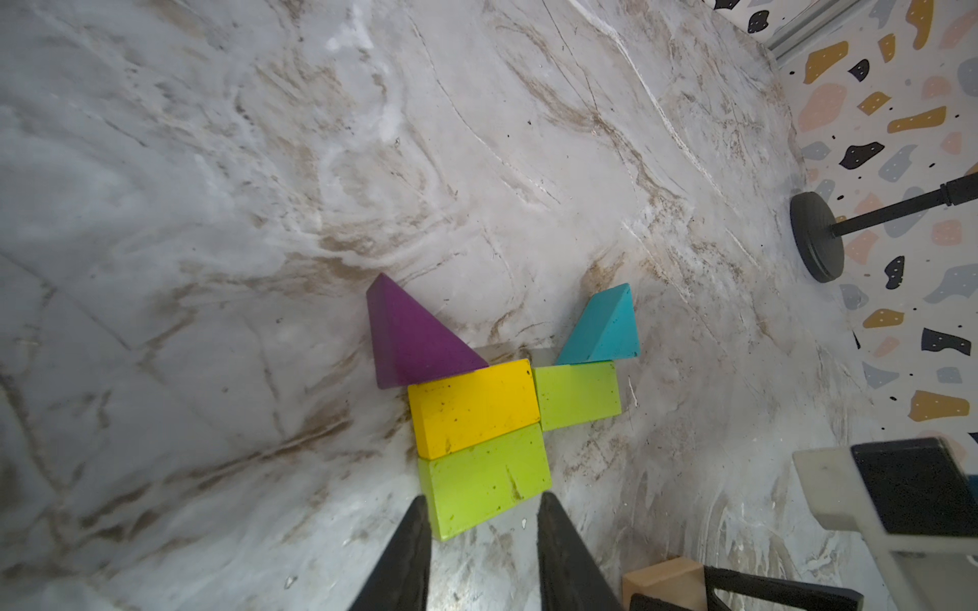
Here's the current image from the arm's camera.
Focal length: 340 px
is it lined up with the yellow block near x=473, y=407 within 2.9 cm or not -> yep
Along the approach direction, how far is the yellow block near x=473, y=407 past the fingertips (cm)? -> 5.8
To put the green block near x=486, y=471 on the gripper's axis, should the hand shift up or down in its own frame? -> down
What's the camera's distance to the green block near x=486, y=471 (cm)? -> 15.1
